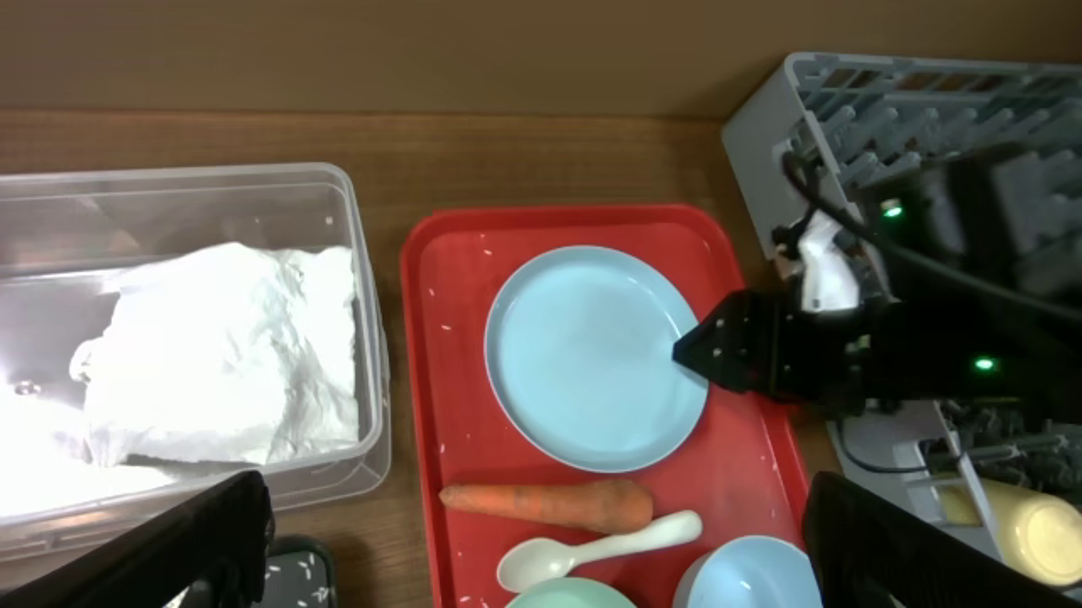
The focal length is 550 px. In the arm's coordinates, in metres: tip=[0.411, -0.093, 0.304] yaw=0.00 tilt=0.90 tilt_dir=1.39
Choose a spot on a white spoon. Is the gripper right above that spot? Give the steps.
White spoon: pixel (538, 563)
Going straight down, the gripper lands at: (442, 536)
Offset right in the picture ≈ 0.065 m
Offset up in the picture ≈ -0.016 m
Picture right, in the arm's axes = (cos(yaw), sin(yaw)) = (cos(0.00), sin(0.00)) = (1.000, 0.000)
Picture up, in the arm's axes = (-sin(yaw), cos(yaw)) = (0.000, 1.000)
Move = offset right · picture right + offset up · picture up = 0.065 · (1.000, 0.000) + (-0.016) · (0.000, 1.000) = (0.065, -0.016) m
New position = tip + move = (0.411, -0.093) + (0.065, -0.016) = (0.476, -0.109) m
Distance to move = √(0.065² + (-0.016)²) = 0.067 m
Lined up (within 0.02 m)? 0.067 ≥ 0.02, so no
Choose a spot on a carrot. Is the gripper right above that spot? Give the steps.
Carrot: pixel (606, 507)
Going straight down, the gripper lands at: (442, 536)
Offset right in the picture ≈ 0.106 m
Offset up in the picture ≈ 0.019 m
Picture right, in the arm's axes = (cos(yaw), sin(yaw)) = (cos(0.00), sin(0.00)) = (1.000, 0.000)
Picture up, in the arm's axes = (-sin(yaw), cos(yaw)) = (0.000, 1.000)
Move = offset right · picture right + offset up · picture up = 0.106 · (1.000, 0.000) + 0.019 · (0.000, 1.000) = (0.106, 0.019) m
New position = tip + move = (0.411, -0.093) + (0.106, 0.019) = (0.517, -0.074) m
Distance to move = √(0.106² + 0.019²) = 0.108 m
Lined up (within 0.02 m)? 0.108 ≥ 0.02, so no
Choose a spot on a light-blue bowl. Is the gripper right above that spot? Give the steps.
Light-blue bowl: pixel (756, 575)
Going straight down, the gripper lands at: (442, 536)
Offset right in the picture ≈ 0.228 m
Offset up in the picture ≈ -0.024 m
Picture right, in the arm's axes = (cos(yaw), sin(yaw)) = (cos(0.00), sin(0.00)) = (1.000, 0.000)
Picture up, in the arm's axes = (-sin(yaw), cos(yaw)) = (0.000, 1.000)
Move = offset right · picture right + offset up · picture up = 0.228 · (1.000, 0.000) + (-0.024) · (0.000, 1.000) = (0.228, -0.024) m
New position = tip + move = (0.411, -0.093) + (0.228, -0.024) = (0.639, -0.117) m
Distance to move = √(0.228² + (-0.024)²) = 0.229 m
Lined up (within 0.02 m)? 0.229 ≥ 0.02, so no
